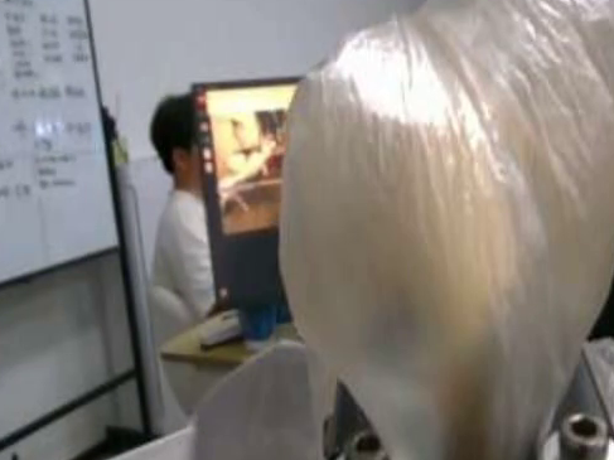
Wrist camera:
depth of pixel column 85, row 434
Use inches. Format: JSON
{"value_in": 112.4}
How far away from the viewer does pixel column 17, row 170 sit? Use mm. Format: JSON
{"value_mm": 2397}
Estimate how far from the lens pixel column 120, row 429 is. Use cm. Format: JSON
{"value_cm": 297.1}
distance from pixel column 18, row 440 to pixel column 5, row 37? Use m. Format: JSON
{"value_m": 1.172}
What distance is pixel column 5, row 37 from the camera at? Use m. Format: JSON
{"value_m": 2.364}
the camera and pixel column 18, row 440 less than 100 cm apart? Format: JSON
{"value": false}
